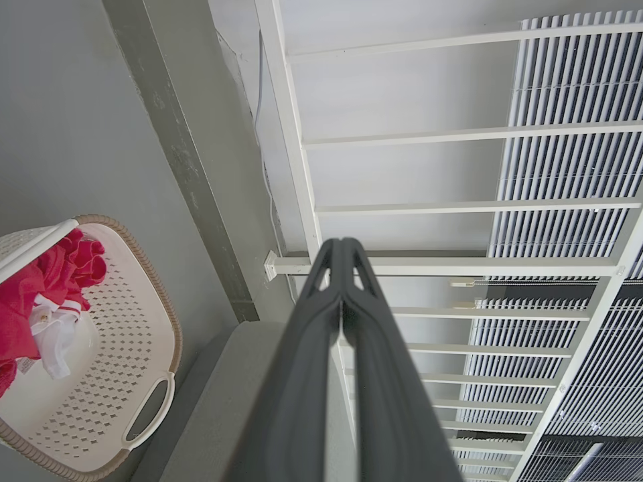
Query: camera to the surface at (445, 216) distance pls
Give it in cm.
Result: 106.9 centimetres
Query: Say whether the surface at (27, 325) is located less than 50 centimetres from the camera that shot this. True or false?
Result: True
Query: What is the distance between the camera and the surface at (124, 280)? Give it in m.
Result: 0.478 metres
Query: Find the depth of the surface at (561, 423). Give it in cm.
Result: 135.0 centimetres
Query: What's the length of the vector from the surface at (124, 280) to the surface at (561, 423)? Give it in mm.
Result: 1752 millimetres
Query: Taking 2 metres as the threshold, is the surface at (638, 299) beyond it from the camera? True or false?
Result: False
